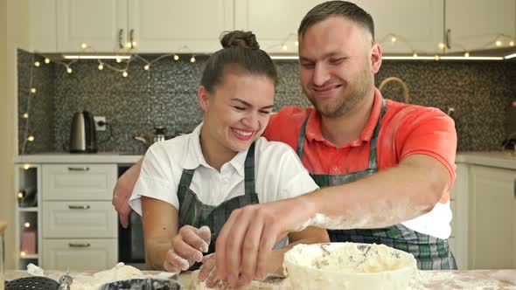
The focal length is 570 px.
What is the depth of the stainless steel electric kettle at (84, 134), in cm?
339.1
